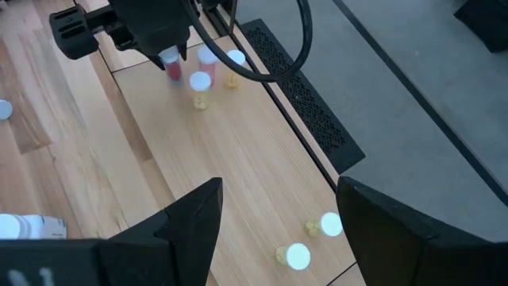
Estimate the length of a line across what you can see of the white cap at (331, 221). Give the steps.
True size: about 2.7 cm
Edge pixels: (331, 212), (331, 236)
Size in the image = 236 - 212 = 24 px
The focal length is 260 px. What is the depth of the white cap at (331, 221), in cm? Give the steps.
Distance from the camera = focal length * true size / size in the image = 260 * 2.7 / 24 = 29.2 cm
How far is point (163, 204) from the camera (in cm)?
36.7
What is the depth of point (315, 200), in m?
0.362
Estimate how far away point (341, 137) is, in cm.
77.9
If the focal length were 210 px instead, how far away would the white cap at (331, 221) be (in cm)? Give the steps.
Distance from the camera = focal length * true size / size in the image = 210 * 2.7 / 24 = 23.6 cm
